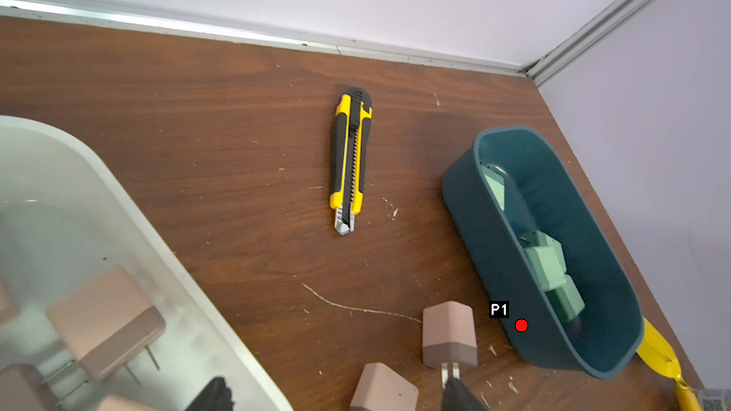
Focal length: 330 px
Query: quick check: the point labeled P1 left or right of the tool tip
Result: The point labeled P1? right.
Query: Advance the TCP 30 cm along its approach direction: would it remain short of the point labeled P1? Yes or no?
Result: no
